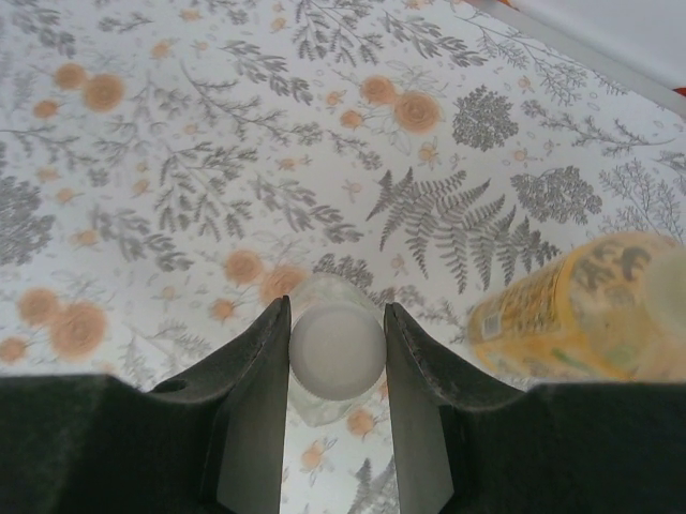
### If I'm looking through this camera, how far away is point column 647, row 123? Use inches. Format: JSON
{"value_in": 14.4}

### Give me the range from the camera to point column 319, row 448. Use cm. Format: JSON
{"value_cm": 31.2}

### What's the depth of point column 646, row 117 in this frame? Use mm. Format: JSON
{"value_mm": 368}

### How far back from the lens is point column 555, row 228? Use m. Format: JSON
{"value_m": 0.346}

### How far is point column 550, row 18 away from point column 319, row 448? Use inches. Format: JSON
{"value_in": 17.5}

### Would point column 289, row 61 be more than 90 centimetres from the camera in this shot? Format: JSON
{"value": false}

